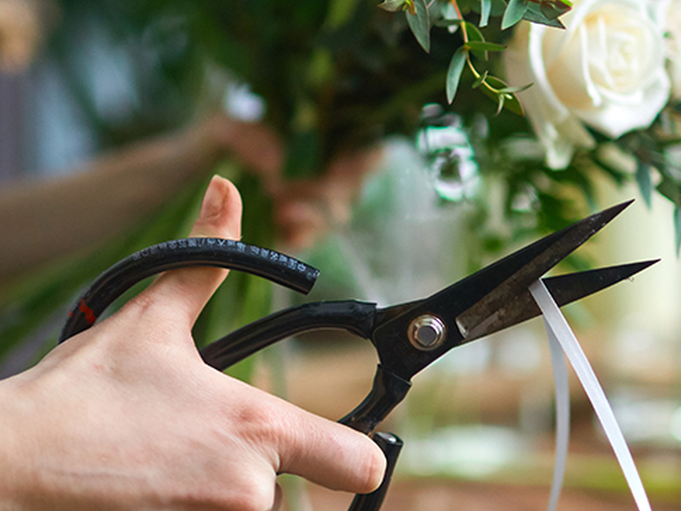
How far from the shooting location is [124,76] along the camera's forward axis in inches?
66.4

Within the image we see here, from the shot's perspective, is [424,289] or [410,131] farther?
[424,289]

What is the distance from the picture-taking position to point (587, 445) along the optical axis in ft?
2.97

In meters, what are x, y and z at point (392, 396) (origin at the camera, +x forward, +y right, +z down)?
(0.39, 0.02, 0.06)

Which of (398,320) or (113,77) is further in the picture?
(113,77)

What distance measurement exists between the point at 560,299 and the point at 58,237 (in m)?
0.46

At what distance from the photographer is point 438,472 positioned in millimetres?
834

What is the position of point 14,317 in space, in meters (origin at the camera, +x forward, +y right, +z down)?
(0.69, -0.26, 0.05)

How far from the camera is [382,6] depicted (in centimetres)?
36

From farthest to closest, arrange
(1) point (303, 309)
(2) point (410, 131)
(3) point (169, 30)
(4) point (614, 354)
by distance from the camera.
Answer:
(4) point (614, 354) → (3) point (169, 30) → (2) point (410, 131) → (1) point (303, 309)

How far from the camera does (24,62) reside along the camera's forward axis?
1420mm

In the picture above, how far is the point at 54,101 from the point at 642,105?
1.79 meters

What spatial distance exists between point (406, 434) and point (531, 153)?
1.30ft

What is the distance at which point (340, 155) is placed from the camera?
0.63m

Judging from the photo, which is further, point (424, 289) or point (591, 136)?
point (424, 289)

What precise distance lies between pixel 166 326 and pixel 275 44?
323 mm

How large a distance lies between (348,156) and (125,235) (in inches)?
7.9

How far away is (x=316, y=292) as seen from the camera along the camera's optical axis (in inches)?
39.3

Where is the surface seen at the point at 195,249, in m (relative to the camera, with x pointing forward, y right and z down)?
(0.34, -0.06, 0.00)

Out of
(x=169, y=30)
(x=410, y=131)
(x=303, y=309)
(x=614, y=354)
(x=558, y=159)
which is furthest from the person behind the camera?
(x=614, y=354)

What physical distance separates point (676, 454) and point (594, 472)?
105 millimetres

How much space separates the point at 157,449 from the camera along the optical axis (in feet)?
0.99

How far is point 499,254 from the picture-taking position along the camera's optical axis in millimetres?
620
